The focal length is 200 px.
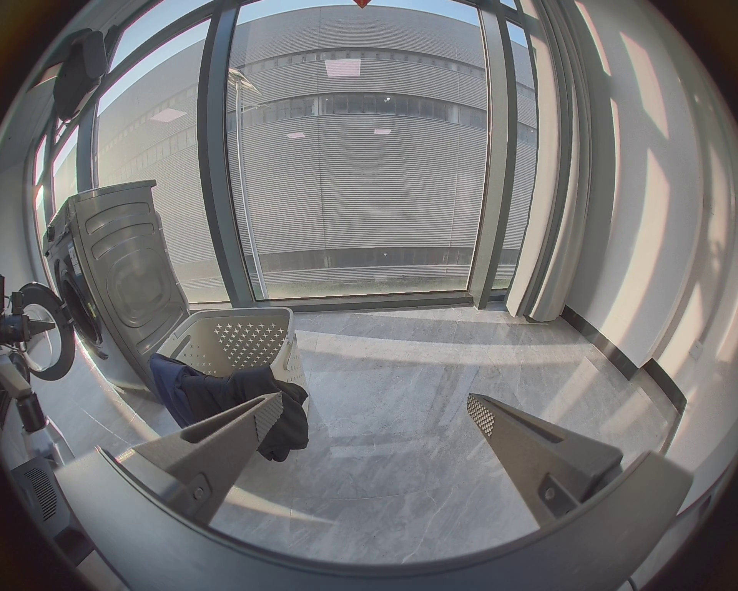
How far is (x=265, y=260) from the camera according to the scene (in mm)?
1093

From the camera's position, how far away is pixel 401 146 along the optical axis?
86.6 centimetres

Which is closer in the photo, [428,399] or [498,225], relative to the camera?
[428,399]

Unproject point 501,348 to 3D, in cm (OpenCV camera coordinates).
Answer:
(65.6, 25.9, 86.9)

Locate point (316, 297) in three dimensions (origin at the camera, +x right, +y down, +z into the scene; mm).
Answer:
(-327, 11, 1226)

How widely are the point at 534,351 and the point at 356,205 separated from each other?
3.914 feet

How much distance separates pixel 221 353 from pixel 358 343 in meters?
0.584

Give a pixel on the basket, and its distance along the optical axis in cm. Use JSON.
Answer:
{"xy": [238, 338], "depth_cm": 58.8}

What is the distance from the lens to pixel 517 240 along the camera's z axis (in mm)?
1059

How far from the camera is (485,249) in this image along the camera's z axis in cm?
106.3

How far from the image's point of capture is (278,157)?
838 mm

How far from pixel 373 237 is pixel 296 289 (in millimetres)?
557

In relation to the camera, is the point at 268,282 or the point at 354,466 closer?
the point at 354,466

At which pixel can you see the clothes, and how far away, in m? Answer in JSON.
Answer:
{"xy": [231, 396], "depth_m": 0.340}

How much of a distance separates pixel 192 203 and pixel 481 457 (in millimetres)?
1747

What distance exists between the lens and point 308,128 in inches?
30.89

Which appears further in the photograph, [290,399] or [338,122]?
[338,122]

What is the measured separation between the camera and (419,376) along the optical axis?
0.755 metres

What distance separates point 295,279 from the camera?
116.6cm
